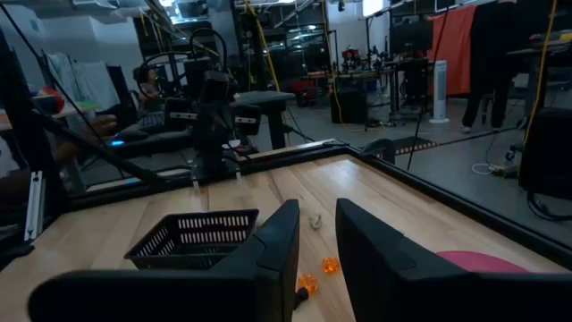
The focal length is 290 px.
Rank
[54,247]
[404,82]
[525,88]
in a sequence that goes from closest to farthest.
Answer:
1. [54,247]
2. [525,88]
3. [404,82]

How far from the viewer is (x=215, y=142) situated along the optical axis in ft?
2.391

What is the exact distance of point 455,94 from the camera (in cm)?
407.7

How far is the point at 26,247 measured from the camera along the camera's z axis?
1.671ft

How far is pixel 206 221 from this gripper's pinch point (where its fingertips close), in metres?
0.374

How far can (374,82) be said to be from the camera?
485.5cm

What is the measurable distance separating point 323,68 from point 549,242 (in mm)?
4873

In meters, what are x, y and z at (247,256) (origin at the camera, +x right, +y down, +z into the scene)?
(-0.009, 0.021, 0.064)

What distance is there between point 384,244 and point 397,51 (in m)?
4.546

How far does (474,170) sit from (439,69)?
1950 millimetres

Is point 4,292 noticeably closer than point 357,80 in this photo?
Yes

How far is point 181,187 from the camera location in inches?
28.60

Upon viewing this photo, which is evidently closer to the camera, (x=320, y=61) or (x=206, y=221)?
(x=206, y=221)

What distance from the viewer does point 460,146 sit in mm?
3192

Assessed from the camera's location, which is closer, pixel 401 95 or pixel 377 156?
pixel 377 156

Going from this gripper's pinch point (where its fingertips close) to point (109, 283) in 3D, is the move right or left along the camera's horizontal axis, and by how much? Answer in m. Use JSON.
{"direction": "left", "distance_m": 0.033}

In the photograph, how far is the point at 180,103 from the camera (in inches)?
21.72

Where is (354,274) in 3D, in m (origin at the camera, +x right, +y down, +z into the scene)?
(0.019, 0.033, 0.087)

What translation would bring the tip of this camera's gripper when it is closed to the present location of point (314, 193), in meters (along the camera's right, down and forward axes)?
(0.040, 0.045, 0.490)

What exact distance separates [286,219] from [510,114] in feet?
15.532

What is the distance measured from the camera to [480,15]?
3201 millimetres

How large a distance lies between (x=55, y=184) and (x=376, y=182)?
707mm

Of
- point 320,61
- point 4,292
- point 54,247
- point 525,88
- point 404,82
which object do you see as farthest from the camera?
point 320,61

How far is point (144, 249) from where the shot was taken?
39.4 cm

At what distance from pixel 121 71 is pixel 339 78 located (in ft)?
10.607

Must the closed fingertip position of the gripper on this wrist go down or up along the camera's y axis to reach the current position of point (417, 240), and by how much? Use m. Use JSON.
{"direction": "down", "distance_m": 0.090}

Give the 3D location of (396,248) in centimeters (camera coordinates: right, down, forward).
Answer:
(2.5, 2.0, 6.8)
